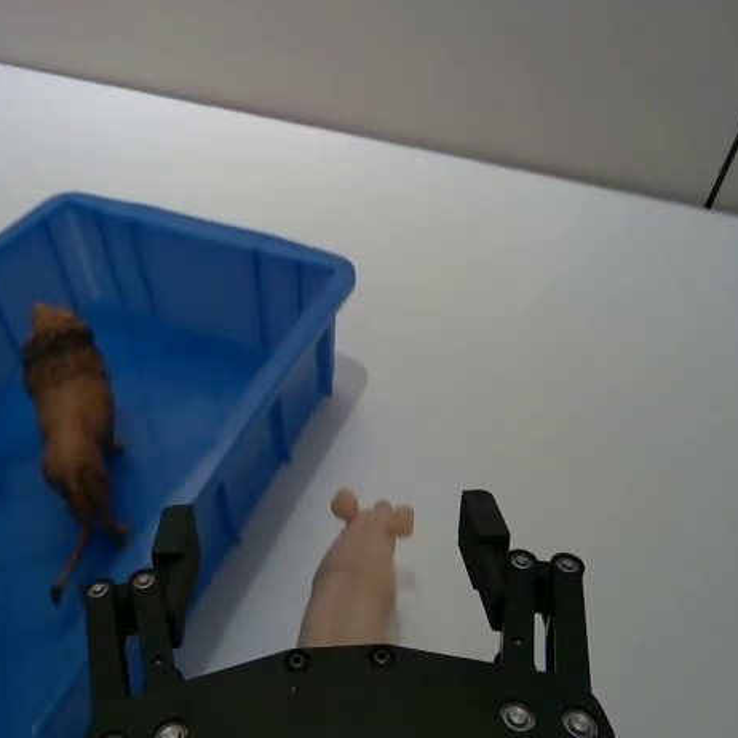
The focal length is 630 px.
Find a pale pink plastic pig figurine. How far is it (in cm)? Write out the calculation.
Pixel: (353, 579)
Edge pixels: (318, 566), (394, 585)
Apparent span = sqrt((394 - 318)^2 + (585 - 566)^2) = 78 px
Physical span: about 2.6 cm
Distance from the camera = focal length * physical span / apparent span = 630 * 2.6 / 78 = 21.0 cm
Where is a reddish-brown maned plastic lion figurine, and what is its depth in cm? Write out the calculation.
Pixel: (74, 403)
Edge pixels: (56, 307), (90, 535)
Apparent span = sqrt((90 - 56)^2 + (535 - 307)^2) = 231 px
Physical span: about 9.7 cm
Distance from the camera = focal length * physical span / apparent span = 630 * 9.7 / 231 = 26.5 cm
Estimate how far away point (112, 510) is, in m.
0.28
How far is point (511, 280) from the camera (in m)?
0.40
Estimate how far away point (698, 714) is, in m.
0.22
